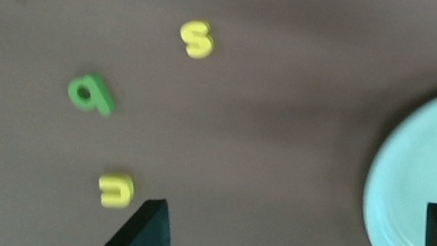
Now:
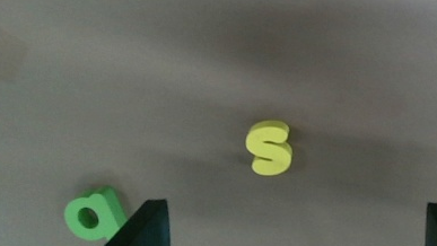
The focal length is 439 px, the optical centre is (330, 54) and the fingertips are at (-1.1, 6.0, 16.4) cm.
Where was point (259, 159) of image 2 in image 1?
[191, 46]
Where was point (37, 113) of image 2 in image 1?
[44, 25]
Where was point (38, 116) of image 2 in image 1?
[45, 27]
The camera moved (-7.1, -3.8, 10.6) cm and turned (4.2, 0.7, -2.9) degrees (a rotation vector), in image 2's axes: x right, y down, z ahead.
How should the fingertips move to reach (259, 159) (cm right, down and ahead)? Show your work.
Match in image 1: (191, 46)
Lens distortion: small
Without the rotation = (191, 46) rotated by (-4.2, -0.7, 2.9) degrees = (185, 71)
Disparity in y = 71 - 159 = -88 px
Pixels from centre = 71 - 54 = 17 px
Depth = (focal length × move down - pixels from centre × move ahead) / disparity = (439 × (-3.8) - 17 × 10.6) / (-88) = (-1668.2 - 180.2) / (-88) = -1848.4 / (-88) = 21.0 cm
Right of the camera = (x - centre x) × depth / focal length = (259 - 330) × 21.0 / 439 = -3.4 cm
Down from the camera = (y - centre y) × depth / focal length = (159 - 54) × 21.0 / 439 = 5.0 cm
Offset = (right, down, depth) - fingertips = (-3.4, 5.0, 21.0) - (-1.1, 6.0, 16.4) = (-2.3, -1.0, 4.6) cm
Would the fingertips close on that exact spot? no
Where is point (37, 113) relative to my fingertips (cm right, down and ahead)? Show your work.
Match in image 1: (44, 25)
Lens distortion: small
Without the rotation = (44, 25) rotated by (-4.2, -0.7, 2.9) degrees = (38, 42)
Disparity in y = 42 - 113 = -71 px
Pixels from centre = 42 - 54 = -12 px
Depth = (focal length × move down - pixels from centre × move ahead) / disparity = (439 × (-3.8) - (-12) × 10.6) / (-71) = (-1668.2 - (-127.2)) / (-71) = -1541 / (-71) = 21.7 cm
Right of the camera ≈ -14.7 cm
Down from the camera ≈ 2.9 cm
Offset = (right, down, depth) - fingertips = (-14.7, 2.9, 21.7) - (-1.1, 6.0, 16.4) = (-13.6, -3.1, 5.3) cm
Would the fingertips close on that exact spot? no
